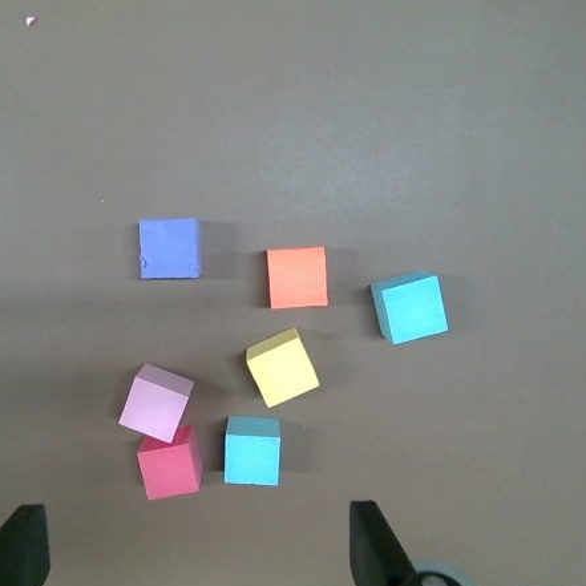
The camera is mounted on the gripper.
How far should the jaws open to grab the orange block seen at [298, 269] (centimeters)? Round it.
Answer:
6
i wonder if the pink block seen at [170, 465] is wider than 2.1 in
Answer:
yes
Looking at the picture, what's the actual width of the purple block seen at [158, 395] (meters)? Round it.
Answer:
0.06
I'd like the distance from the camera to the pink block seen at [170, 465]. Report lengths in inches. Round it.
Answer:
23
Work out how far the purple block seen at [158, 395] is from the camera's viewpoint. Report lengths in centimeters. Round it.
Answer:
56
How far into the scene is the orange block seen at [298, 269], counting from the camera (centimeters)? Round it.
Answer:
53
